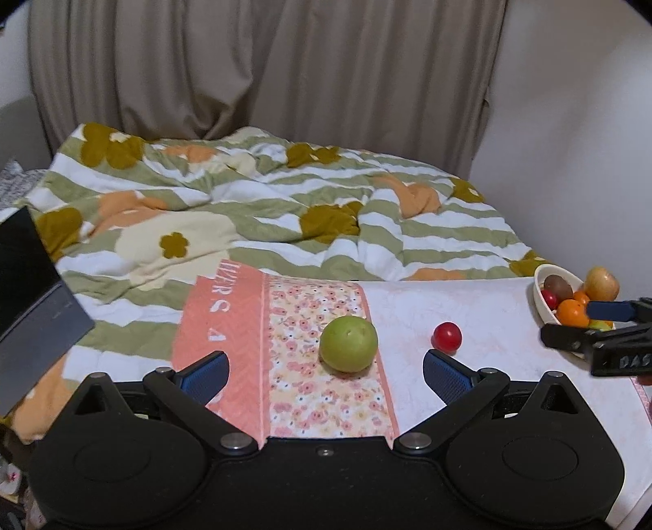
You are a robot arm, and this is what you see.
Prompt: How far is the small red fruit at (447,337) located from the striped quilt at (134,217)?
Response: 69.8 cm

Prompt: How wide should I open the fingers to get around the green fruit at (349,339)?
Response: 5.1 cm

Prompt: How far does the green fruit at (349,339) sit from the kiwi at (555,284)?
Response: 36.0 cm

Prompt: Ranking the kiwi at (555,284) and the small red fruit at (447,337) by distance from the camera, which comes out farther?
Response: the kiwi

